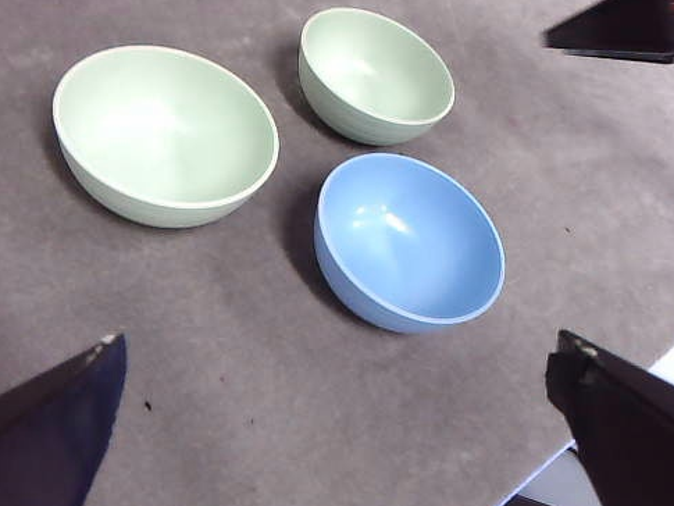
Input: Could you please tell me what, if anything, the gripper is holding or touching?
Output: The gripper does not appear to be holding anything.
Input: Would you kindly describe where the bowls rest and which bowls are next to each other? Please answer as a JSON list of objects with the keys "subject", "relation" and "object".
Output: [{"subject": "blue bowl", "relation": "on", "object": "greyish-brown surface"}, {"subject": "larger pale green bowl", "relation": "on", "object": "greyish-brown surface"}, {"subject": "smaller pale green bowl", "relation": "on", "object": "greyish-brown surface"}, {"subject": "blue bowl", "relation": "next to", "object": "smaller pale green bowl"}, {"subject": "larger pale green bowl", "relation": "next to", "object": "smaller pale green bowl"}]
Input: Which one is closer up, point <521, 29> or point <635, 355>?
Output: Point <635, 355>.
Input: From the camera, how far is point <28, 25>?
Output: 47.4 cm.
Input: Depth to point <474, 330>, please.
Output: 46.9 cm.
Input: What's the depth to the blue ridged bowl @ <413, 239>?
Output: 47.8 cm.
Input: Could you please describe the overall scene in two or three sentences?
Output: Three empty bowls, two pale green and one blue, sit on a greyish-brown surface with a few small dark specks on it. Dark, blurry shapes reach in at the lower left, lower right and upper right edges of the view. A bright edge of the surface shows near the lower right corner.
